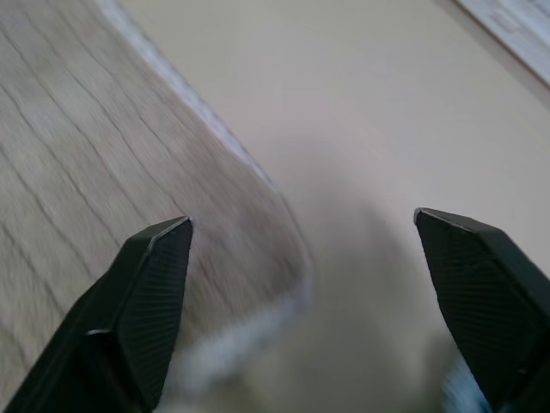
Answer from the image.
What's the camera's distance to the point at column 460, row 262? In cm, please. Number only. 7.8
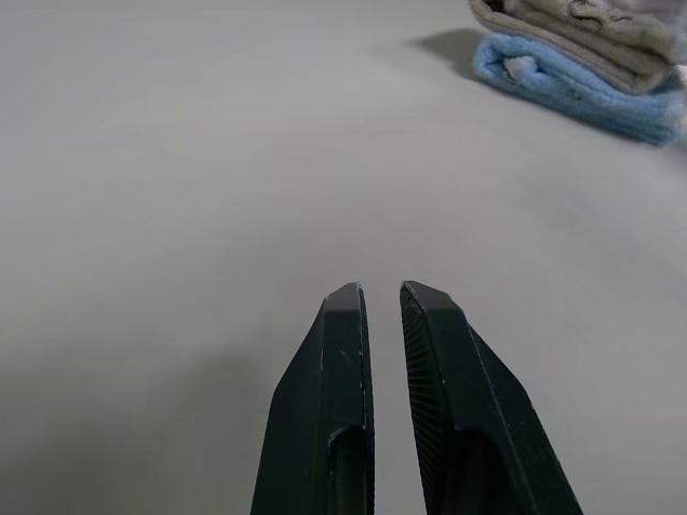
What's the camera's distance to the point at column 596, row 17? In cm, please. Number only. 30.2
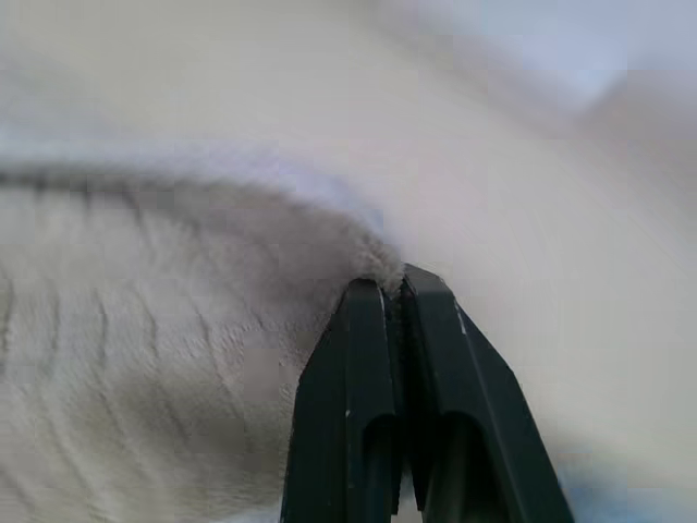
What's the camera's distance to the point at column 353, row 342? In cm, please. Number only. 6.7
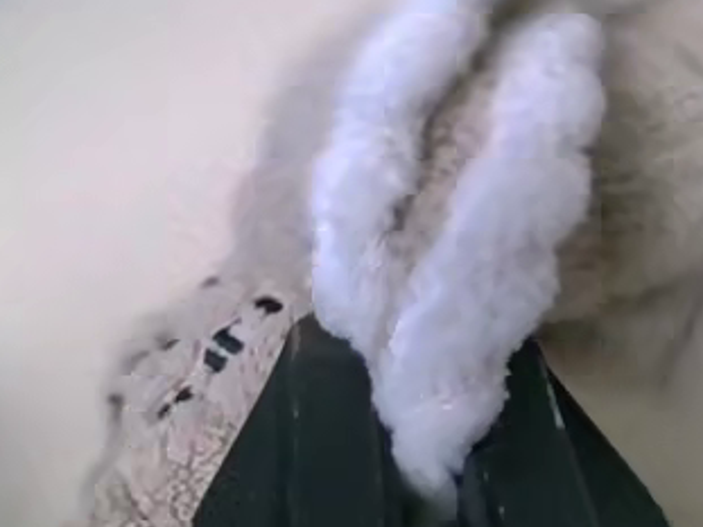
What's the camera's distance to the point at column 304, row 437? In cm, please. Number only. 6.5
